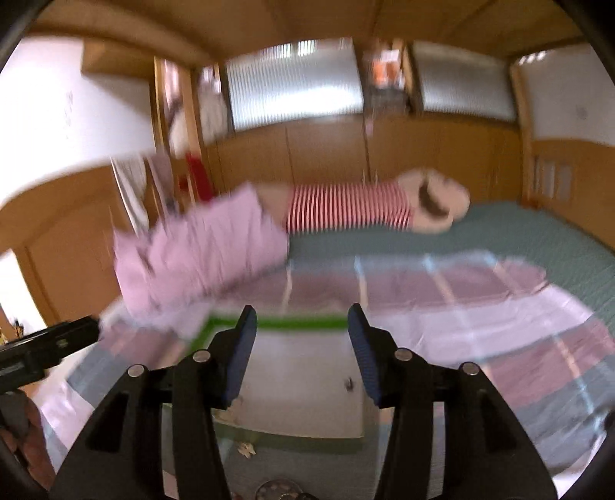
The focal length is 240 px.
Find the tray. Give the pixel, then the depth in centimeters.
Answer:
[292,321], 37.9 centimeters

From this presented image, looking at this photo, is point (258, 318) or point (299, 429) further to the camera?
point (258, 318)

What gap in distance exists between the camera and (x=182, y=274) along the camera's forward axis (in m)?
0.572

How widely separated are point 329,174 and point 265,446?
1.111 meters

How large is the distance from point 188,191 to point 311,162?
627mm

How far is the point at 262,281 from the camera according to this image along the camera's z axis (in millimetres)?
650

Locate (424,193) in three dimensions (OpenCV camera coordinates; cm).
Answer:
(47.2, -22.4, 83.2)

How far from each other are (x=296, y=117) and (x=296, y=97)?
11.4cm

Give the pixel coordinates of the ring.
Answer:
[349,384]

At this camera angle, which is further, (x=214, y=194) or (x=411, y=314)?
(x=214, y=194)

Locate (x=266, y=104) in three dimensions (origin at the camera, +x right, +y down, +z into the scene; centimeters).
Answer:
(-20.1, -77.5, 107.5)

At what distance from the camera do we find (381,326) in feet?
1.382

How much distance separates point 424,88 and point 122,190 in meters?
1.428

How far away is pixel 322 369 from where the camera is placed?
0.350 meters

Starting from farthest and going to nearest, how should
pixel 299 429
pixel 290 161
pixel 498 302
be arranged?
pixel 290 161, pixel 498 302, pixel 299 429

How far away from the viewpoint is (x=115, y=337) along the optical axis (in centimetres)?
44.2

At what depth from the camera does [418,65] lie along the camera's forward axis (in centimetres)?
85.0

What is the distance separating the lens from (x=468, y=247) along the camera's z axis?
0.631 m

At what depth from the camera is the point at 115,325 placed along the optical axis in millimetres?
486
